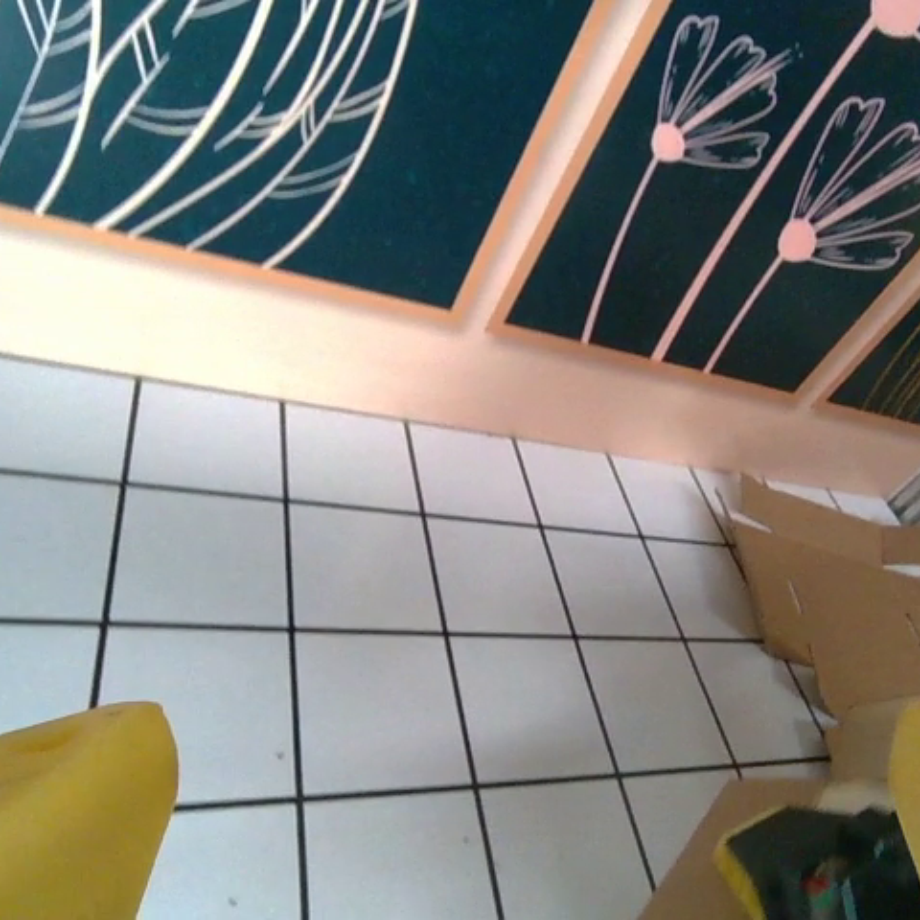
### The cardboard near 690,876 closer than 70 cm to the fingertips? Yes or no?
yes

